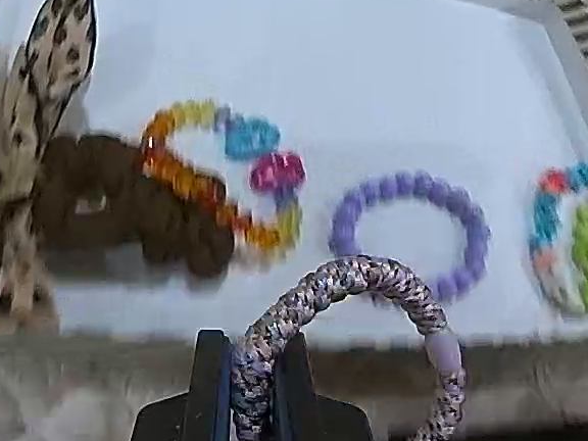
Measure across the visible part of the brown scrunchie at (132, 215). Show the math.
Real size ≈ 6.6 cm
Edge pixels: (35, 183), (223, 220)
Size in the image = √((223 − 35)² + (220 − 183)²) = 192 px
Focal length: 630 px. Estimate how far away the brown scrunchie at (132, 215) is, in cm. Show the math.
Distance = focal length × real size ÷ size in the image = 630 × 6.6 ÷ 192 = 21.7 cm
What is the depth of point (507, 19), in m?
0.35
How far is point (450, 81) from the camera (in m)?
0.31
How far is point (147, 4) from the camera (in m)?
0.29
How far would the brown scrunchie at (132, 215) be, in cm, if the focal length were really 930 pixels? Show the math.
Distance = focal length × real size ÷ size in the image = 930 × 6.6 ÷ 192 = 32.0 cm
